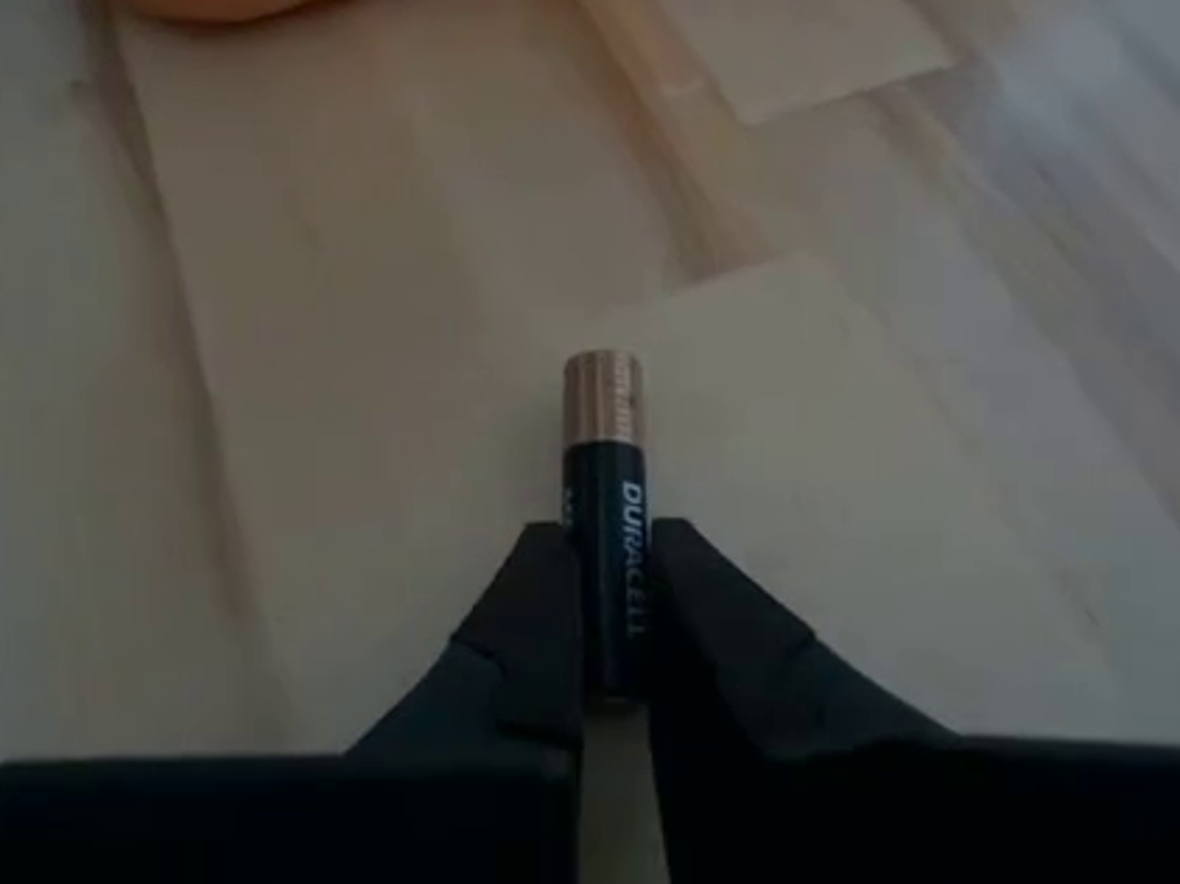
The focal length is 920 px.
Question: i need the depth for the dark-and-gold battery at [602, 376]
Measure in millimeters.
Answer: 114 millimeters

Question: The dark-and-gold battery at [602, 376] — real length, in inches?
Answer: 1.7 inches

